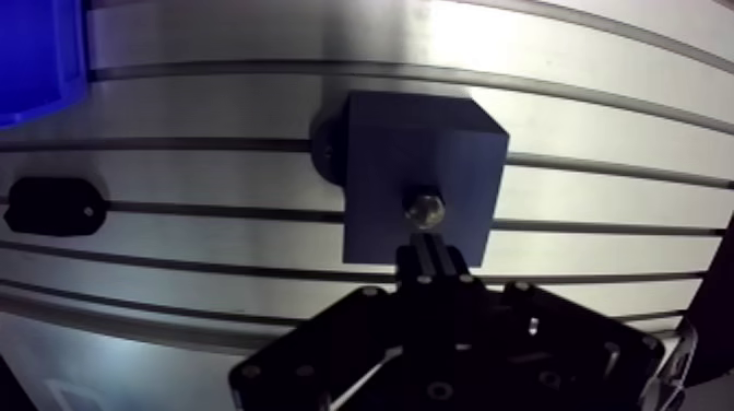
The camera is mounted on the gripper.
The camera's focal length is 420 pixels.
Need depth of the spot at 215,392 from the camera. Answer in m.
0.362 m

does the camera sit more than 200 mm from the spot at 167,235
yes

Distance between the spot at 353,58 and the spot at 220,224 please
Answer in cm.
14.7 cm

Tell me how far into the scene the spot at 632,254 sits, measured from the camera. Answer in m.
0.297 m

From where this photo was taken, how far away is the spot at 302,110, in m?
0.249 m

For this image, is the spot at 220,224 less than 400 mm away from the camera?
yes

